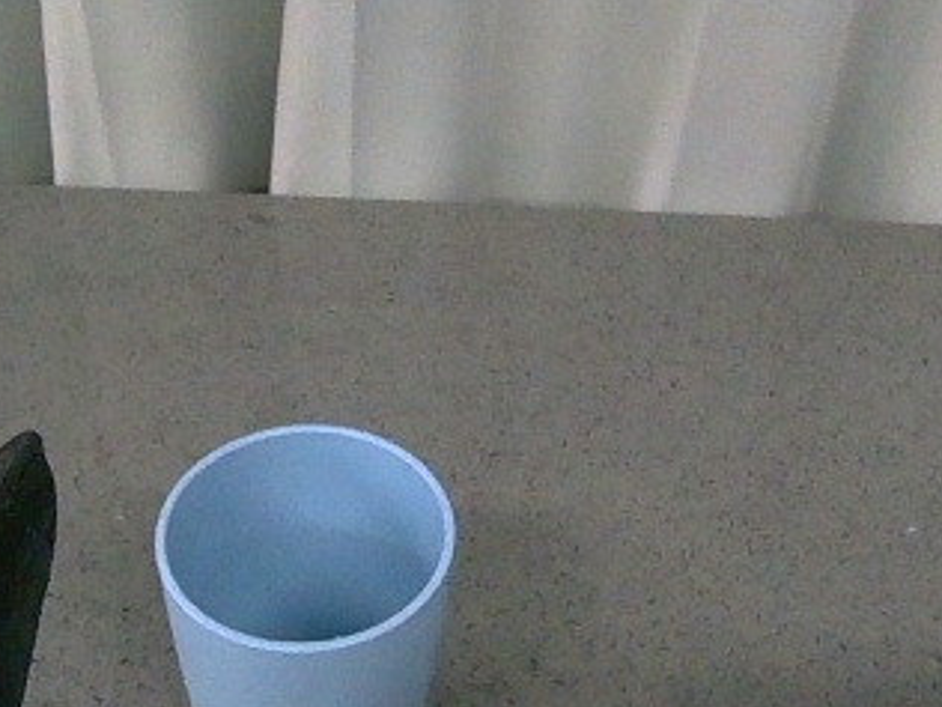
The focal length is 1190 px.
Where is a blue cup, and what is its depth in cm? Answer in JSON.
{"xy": [305, 541], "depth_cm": 36.2}
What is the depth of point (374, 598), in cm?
36.7
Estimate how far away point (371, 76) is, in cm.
61.4
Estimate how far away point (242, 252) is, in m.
0.618
